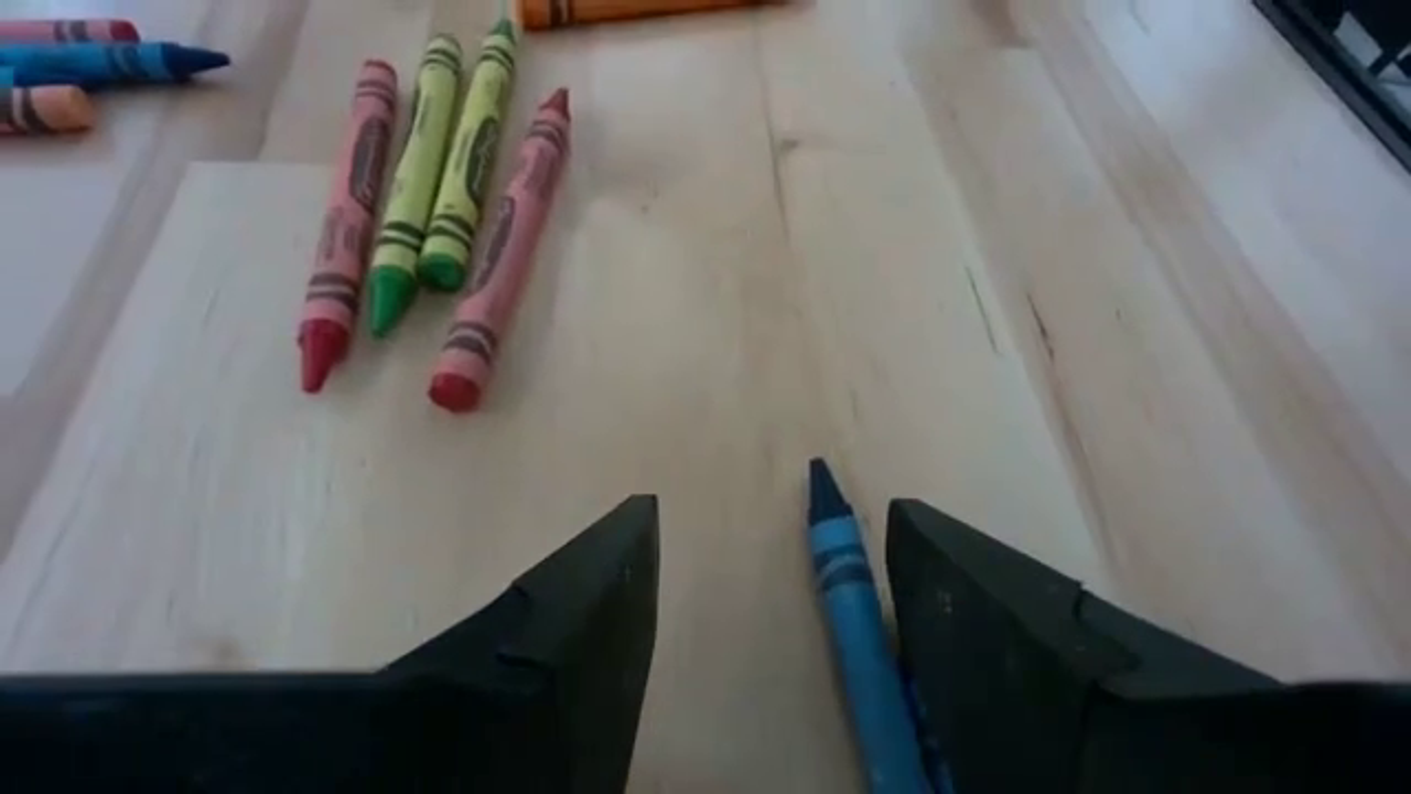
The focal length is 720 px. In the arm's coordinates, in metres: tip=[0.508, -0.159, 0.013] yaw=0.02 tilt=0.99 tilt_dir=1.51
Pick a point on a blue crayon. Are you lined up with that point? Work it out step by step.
Blue crayon: pixel (885, 728)
Going straight down, the gripper lands at: (764, 559)
Error right in the image ~ 0.015 m
Error up in the image ~ -0.027 m
Image right, in the arm's axes = (cos(yaw), sin(yaw)) = (cos(0.02), sin(0.02)) = (1.000, 0.020)
Image up, in the arm's axes = (-sin(yaw), cos(yaw)) = (-0.020, 1.000)
Move = error right * image right + error up * image up = 0.015 * (1.000, 0.020) + (-0.027) * (-0.020, 1.000) = (0.016, -0.027) m
Goal = tip + move = (0.508, -0.159) + (0.016, -0.027) = (0.524, -0.186) m
Distance to move = sqrt(0.016**2 + (-0.027)**2) = 0.031 m
Lined up (within 0.02 m)? 0.031 >= 0.02, so no
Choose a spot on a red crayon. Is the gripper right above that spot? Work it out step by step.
Red crayon: pixel (508, 254)
Going straight down, the gripper lands at: (764, 559)
Error right in the image ~ -0.051 m
Error up in the image ~ 0.058 m
Image right, in the arm's axes = (cos(yaw), sin(yaw)) = (cos(0.02), sin(0.02)) = (1.000, 0.020)
Image up, in the arm's axes = (-sin(yaw), cos(yaw)) = (-0.020, 1.000)
Move = error right * image right + error up * image up = -0.051 * (1.000, 0.020) + 0.058 * (-0.020, 1.000) = (-0.052, 0.057) m
Goal = tip + move = (0.508, -0.159) + (-0.052, 0.057) = (0.456, -0.102) m
Distance to move = sqrt((-0.052)**2 + 0.057**2) = 0.077 m
Lined up (within 0.02 m)? 0.077 >= 0.02, so no
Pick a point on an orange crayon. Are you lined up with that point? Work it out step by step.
Orange crayon: pixel (47, 109)
Going straight down, the gripper lands at: (764, 559)
Error right in the image ~ -0.153 m
Error up in the image ~ 0.091 m
Image right, in the arm's axes = (cos(yaw), sin(yaw)) = (cos(0.02), sin(0.02)) = (1.000, 0.020)
Image up, in the arm's axes = (-sin(yaw), cos(yaw)) = (-0.020, 1.000)
Move = error right * image right + error up * image up = -0.153 * (1.000, 0.020) + 0.091 * (-0.020, 1.000) = (-0.155, 0.088) m
Goal = tip + move = (0.508, -0.159) + (-0.155, 0.088) = (0.353, -0.071) m
Distance to move = sqrt((-0.155)**2 + 0.088**2) = 0.178 m
Lined up (within 0.02 m)? 0.178 >= 0.02, so no
